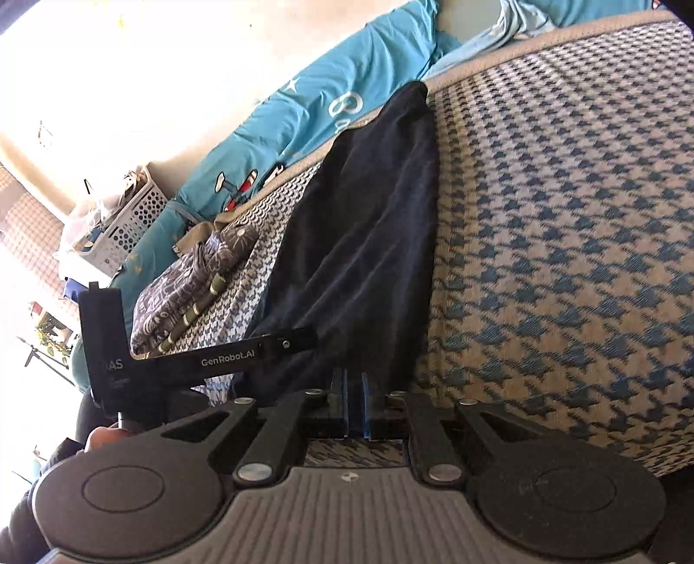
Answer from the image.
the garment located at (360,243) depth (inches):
12.6
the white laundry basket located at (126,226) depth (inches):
30.9
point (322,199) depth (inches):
15.8
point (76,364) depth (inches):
21.7
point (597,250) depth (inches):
6.0
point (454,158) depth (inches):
12.5
